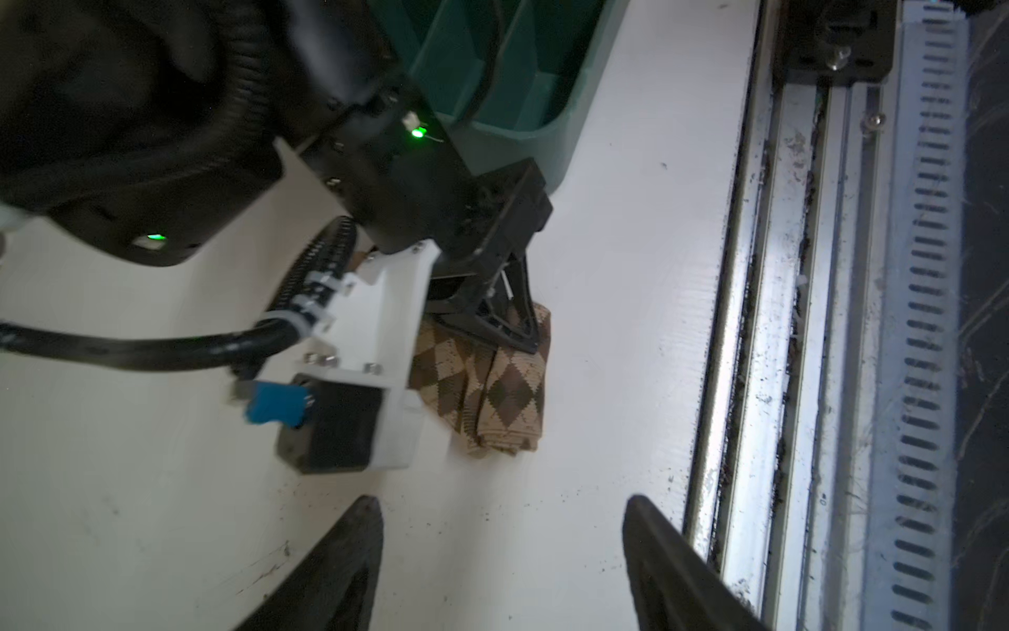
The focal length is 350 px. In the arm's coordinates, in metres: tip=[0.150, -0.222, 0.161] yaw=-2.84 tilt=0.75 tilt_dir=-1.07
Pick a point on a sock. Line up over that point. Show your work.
Sock: at (492, 383)
Going straight down, the gripper lands at: (542, 455)
Error right in the image ≈ -0.026 m
Error up in the image ≈ 0.043 m
Image right, in the arm's axes = (cos(yaw), sin(yaw)) = (cos(-2.84), sin(-2.84)) = (-0.955, -0.297)
Image up, in the arm's axes = (-sin(yaw), cos(yaw)) = (0.297, -0.955)
Move = error right × image right + error up × image up = -0.026 × (-0.955, -0.297) + 0.043 × (0.297, -0.955) = (0.038, -0.033) m
Goal = tip + move = (0.150, -0.222) + (0.038, -0.033) = (0.188, -0.255) m
Length of the move = √(0.038² + (-0.033)²) = 0.050 m
Already lined up (within 0.02 m)? 0.050 ≥ 0.02, so no
